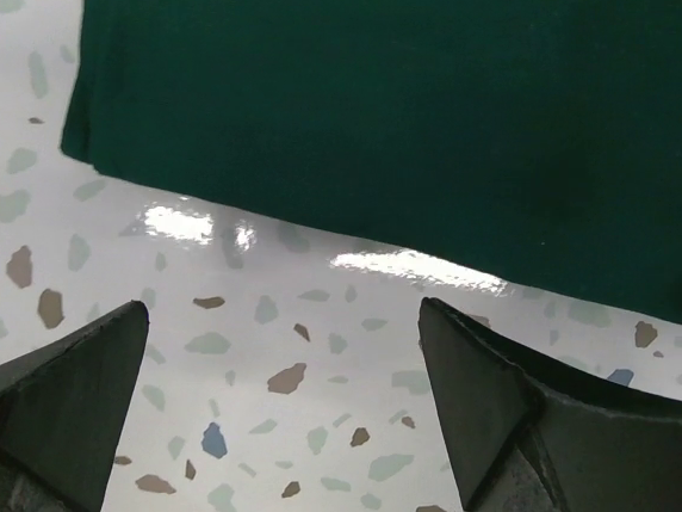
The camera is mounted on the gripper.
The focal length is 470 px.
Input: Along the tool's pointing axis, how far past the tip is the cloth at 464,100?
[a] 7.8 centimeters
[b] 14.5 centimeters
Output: [a]
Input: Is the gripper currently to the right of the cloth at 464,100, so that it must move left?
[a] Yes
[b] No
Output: [b]
